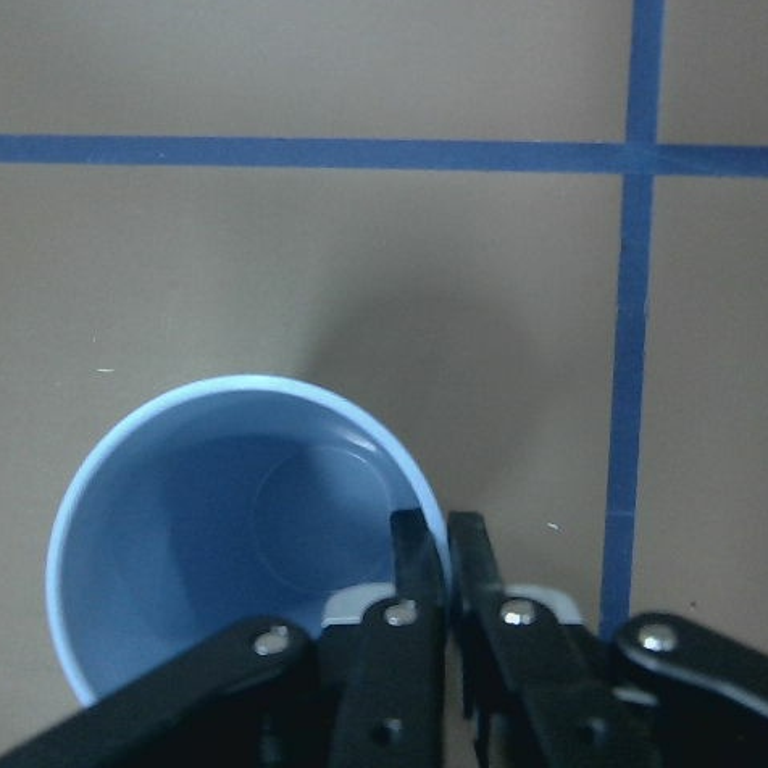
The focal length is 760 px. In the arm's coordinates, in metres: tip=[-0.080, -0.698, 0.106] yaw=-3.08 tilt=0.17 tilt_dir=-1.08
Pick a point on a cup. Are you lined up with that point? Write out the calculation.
Cup: pixel (241, 497)
Going straight down, the gripper lands at: (440, 561)
Offset right in the image ~ -0.062 m
Offset up in the image ~ 0.000 m
Image right, in the arm's axes = (cos(yaw), sin(yaw)) = (cos(-3.08), sin(-3.08)) = (-0.998, -0.062)
Image up, in the arm's axes = (-sin(yaw), cos(yaw)) = (0.062, -0.998)
Move = offset right * image right + offset up * image up = -0.062 * (-0.998, -0.062) + 0.000 * (0.062, -0.998) = (0.062, 0.004) m
Target = tip + move = (-0.080, -0.698) + (0.062, 0.004) = (-0.018, -0.694) m
Length of the move = sqrt(0.062**2 + 0.004**2) = 0.062 m
Lined up (within 0.02 m)? 0.062 >= 0.02, so no
